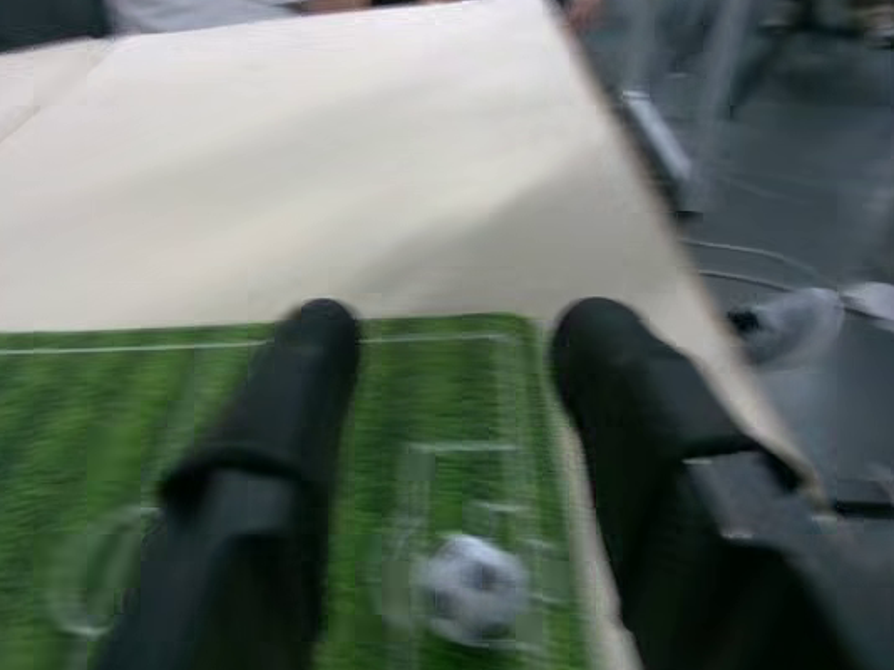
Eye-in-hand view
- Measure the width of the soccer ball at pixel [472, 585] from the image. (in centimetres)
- approximately 2.5 cm
